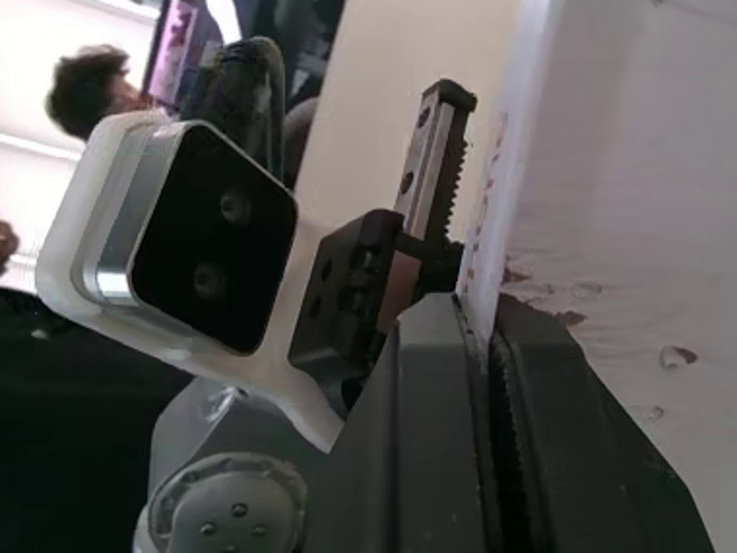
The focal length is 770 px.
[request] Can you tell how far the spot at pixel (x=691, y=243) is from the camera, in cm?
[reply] 13.9
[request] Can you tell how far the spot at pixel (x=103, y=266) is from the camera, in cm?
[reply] 14.9
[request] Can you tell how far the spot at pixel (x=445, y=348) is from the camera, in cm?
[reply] 7.8
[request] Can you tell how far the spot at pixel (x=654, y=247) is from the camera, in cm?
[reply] 13.8
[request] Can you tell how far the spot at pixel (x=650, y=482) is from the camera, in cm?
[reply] 6.6
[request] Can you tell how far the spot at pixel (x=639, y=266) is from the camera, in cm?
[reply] 13.7
